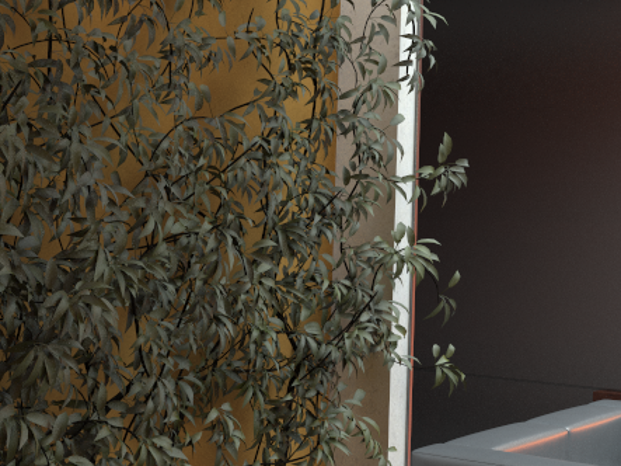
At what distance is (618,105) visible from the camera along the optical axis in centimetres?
714

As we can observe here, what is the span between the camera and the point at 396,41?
14.0ft

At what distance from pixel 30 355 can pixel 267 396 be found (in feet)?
4.30

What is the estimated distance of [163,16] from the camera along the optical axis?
10.2 feet

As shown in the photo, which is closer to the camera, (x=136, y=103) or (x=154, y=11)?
(x=154, y=11)

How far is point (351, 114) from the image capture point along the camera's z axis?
3.86m

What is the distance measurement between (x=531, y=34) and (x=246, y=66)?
152 inches

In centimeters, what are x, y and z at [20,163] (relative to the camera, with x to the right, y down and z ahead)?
(-63, -15, 268)

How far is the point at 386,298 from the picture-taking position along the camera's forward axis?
4291 mm

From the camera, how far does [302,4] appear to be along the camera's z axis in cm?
421

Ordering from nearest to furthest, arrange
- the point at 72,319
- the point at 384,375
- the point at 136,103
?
the point at 72,319 < the point at 136,103 < the point at 384,375

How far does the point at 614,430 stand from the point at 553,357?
1.50m

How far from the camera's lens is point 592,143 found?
285 inches

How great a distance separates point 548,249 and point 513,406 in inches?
38.2

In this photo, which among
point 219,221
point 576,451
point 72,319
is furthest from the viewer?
point 576,451

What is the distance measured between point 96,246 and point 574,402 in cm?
504

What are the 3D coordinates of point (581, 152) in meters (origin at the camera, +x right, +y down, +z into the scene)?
(1.58, -0.47, 7.27)

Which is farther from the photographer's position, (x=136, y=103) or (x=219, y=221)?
(x=219, y=221)

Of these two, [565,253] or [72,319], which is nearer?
[72,319]

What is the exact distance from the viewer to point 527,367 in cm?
745

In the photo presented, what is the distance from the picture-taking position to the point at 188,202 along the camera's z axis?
3209 mm

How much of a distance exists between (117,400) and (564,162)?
4738 millimetres

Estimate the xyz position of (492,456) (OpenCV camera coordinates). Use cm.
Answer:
(67, 82, 463)
